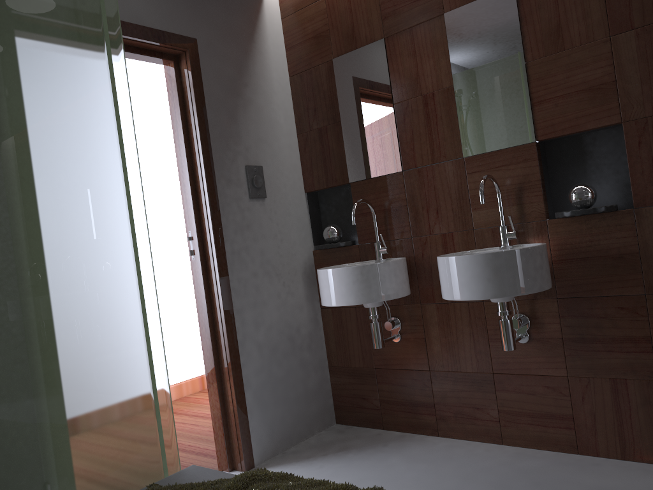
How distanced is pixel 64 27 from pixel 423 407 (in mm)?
2179

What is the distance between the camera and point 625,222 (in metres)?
2.09

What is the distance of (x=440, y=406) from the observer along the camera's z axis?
8.71ft

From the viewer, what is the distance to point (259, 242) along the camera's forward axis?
9.15ft

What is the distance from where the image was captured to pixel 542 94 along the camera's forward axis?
7.36 ft

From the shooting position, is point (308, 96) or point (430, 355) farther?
point (308, 96)

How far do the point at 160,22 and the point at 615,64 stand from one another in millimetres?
1856

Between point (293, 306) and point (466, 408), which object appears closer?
point (466, 408)

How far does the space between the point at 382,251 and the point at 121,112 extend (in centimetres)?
154

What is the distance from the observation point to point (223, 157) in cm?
266

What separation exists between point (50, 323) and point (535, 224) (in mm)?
1821

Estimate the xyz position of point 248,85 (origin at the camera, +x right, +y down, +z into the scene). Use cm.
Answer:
(-39, -80, 284)

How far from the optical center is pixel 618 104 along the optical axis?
2.08 metres

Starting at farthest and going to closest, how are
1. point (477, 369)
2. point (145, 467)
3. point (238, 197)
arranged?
point (238, 197) > point (477, 369) > point (145, 467)

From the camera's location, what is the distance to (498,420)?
2.48 m

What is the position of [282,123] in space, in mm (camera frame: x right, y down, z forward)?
(-235, -645, 3001)

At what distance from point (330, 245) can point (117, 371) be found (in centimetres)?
163

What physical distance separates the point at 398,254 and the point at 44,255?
5.80ft

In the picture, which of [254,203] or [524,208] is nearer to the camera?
[524,208]

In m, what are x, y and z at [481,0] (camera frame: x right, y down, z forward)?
(0.65, -1.02, 2.36)

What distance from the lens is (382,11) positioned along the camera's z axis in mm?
2672

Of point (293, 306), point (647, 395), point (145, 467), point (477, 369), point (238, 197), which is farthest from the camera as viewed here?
point (293, 306)

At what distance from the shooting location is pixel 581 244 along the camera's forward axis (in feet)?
7.21
